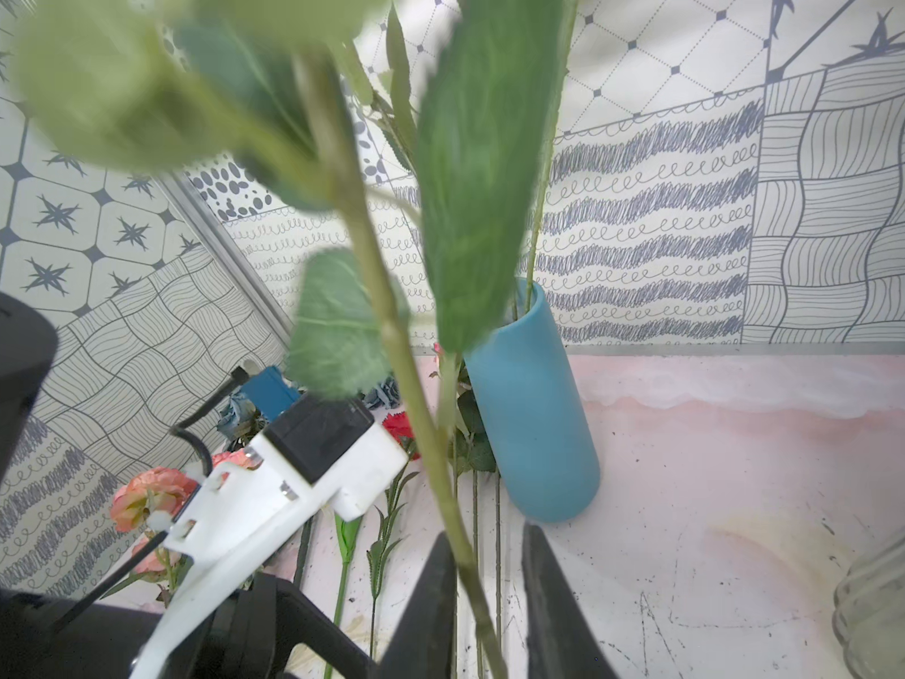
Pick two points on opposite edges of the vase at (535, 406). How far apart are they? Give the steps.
Real size ≈ 8.2 cm
Endpoints: (484, 423), (578, 393)
Apparent size = √((578 − 484)² + (423 − 393)²) = 99 px
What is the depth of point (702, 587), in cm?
29.9
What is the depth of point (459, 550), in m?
0.09
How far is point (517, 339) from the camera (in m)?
0.26
